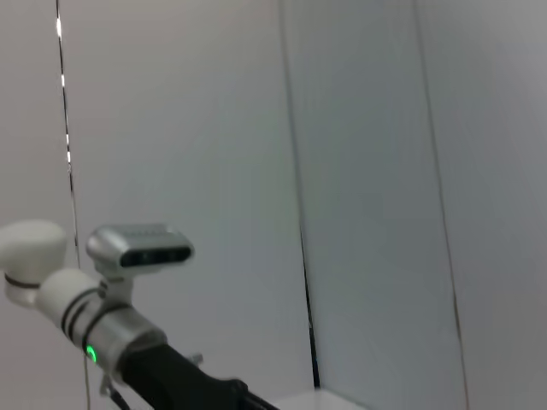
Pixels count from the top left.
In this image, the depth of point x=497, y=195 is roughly 578 millimeters.
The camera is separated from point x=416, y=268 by 715 millimeters.
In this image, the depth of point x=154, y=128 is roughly 909 millimeters.
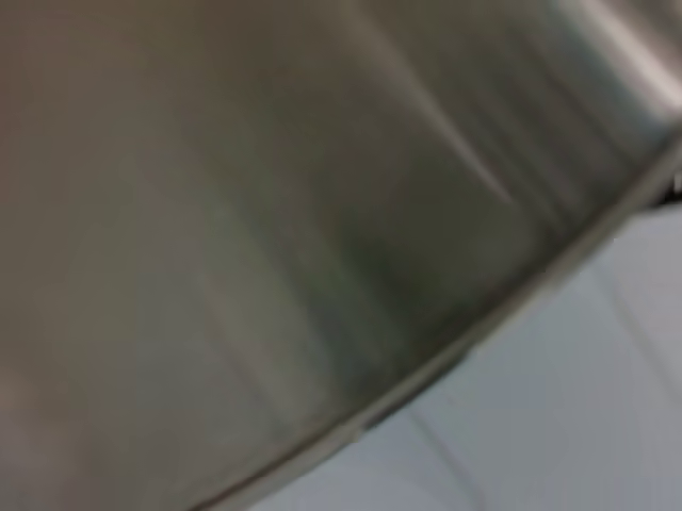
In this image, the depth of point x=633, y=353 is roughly 815 millimeters.
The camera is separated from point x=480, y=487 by 575 millimeters.
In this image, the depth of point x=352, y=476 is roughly 492 millimeters.
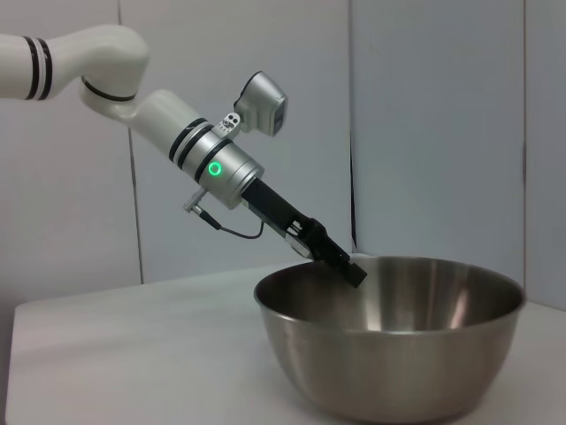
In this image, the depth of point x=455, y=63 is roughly 763 millimeters.
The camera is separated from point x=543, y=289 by 673 millimeters.
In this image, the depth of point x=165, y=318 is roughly 689 millimeters.
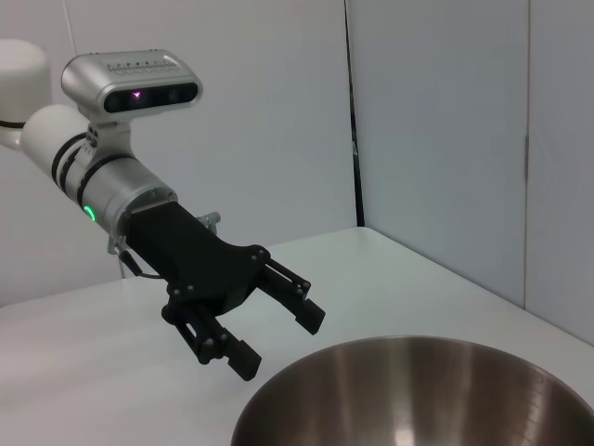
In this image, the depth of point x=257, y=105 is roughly 878 millimeters.
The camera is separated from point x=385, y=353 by 424 millimeters.
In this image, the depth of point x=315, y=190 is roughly 956 millimeters.
